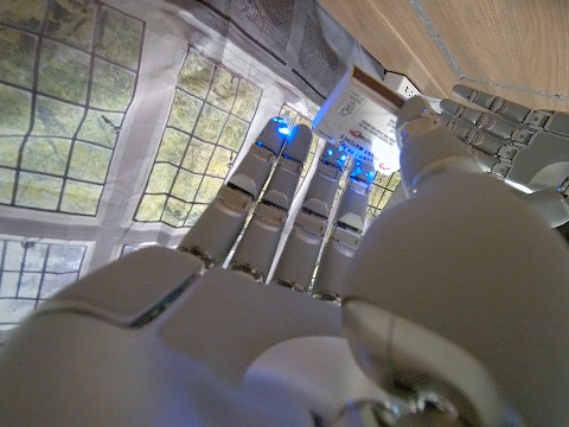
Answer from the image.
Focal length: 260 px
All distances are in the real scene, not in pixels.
So how far is the point at column 543, row 158 from the point at column 224, row 147? No need to be exact. Write numbers in words. Answer: Fifty-five centimetres.
depth check: the point at column 203, row 184 beyond the point at column 242, row 50? Answer yes or no. Answer: Yes.
For this image, is the point at column 224, row 170 less than 32 centimetres away from the camera? Answer yes or no. Answer: No.
For this photo, is the point at column 543, row 158 or the point at column 452, row 82 closer to the camera? Answer: The point at column 543, row 158.
Pick the nearer of the point at column 127, row 16 and the point at column 224, row 147. Answer: The point at column 127, row 16.
Based on this photo, what's the distance between the point at column 242, row 50 and the point at column 452, row 82? No need to be exact. Write numbers in words. Answer: Fifty-three centimetres.
what's the real distance the point at column 224, row 170 to the point at column 127, row 16
No need to be exact. Write numbers in words. Answer: Twenty-nine centimetres.
